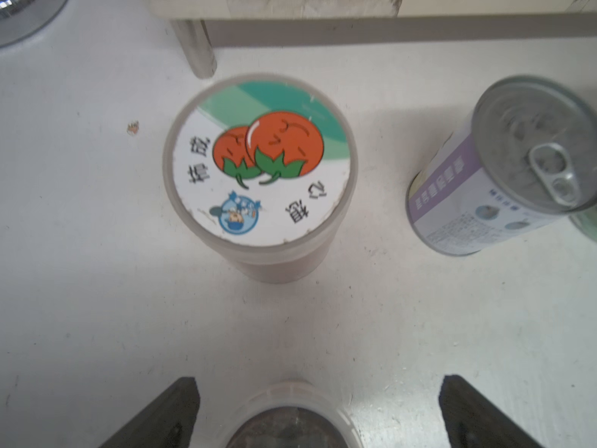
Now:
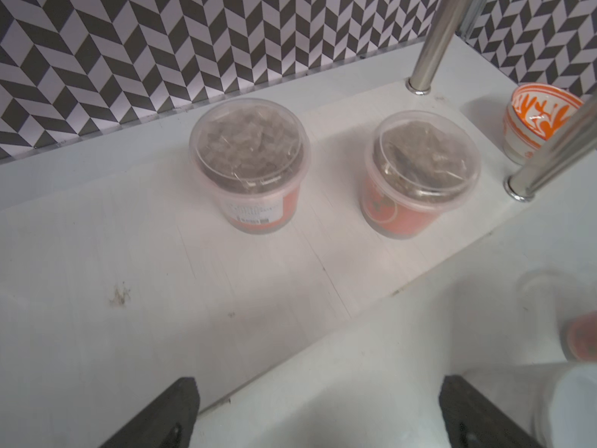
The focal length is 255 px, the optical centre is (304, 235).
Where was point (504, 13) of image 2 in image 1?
out of view
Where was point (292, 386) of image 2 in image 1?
[416, 92]
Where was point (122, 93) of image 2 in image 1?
out of view
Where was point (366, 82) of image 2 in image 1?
out of view
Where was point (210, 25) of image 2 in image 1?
out of view
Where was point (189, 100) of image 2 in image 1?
out of view
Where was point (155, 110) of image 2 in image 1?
out of view
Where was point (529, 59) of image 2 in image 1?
out of view
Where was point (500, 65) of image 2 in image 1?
out of view
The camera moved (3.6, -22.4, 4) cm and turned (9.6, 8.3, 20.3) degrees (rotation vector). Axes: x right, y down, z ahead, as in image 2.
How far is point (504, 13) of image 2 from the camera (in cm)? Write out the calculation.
Same point in image 1: out of view, so can't triangulate
Estimated depth ≈ 46.7 cm
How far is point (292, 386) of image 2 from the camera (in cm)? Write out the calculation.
Same point in image 1: (416, 92)
Lens distortion: small, but non-square pixels can throw off triangulation
Estimated depth ≈ 21.9 cm
